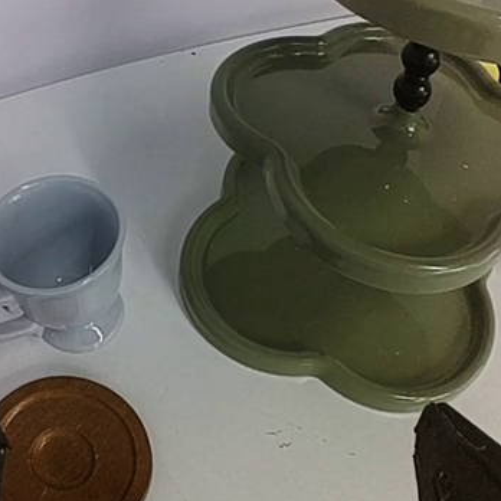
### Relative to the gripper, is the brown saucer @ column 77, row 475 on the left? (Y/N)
Y.

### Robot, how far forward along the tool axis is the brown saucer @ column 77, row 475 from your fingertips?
9.0 centimeters.

